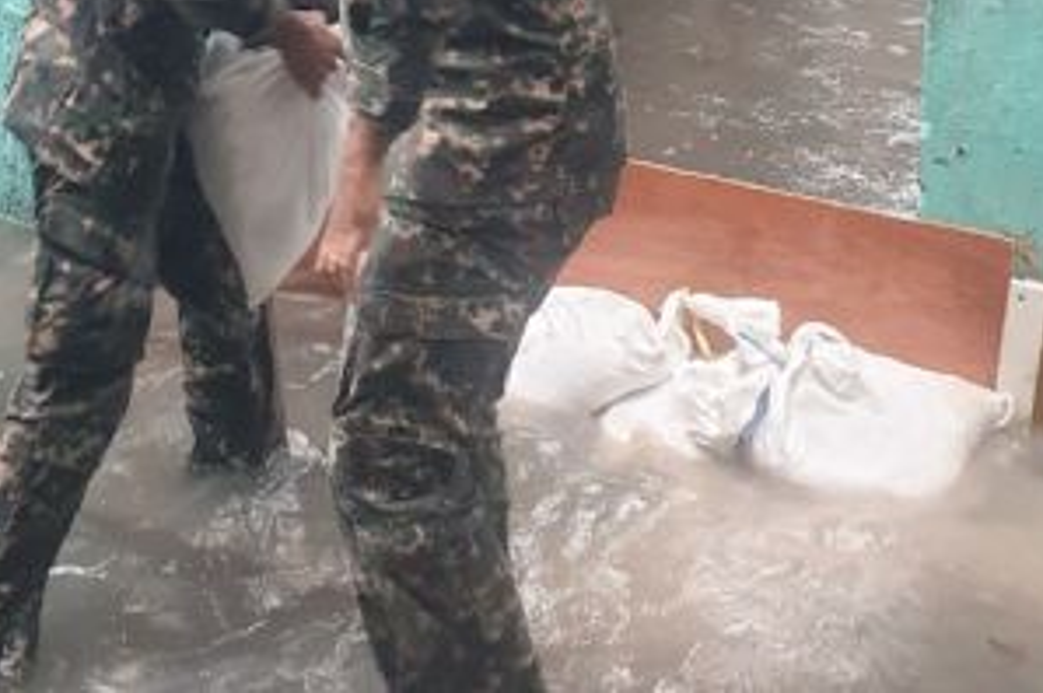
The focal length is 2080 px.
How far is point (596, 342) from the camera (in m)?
4.60
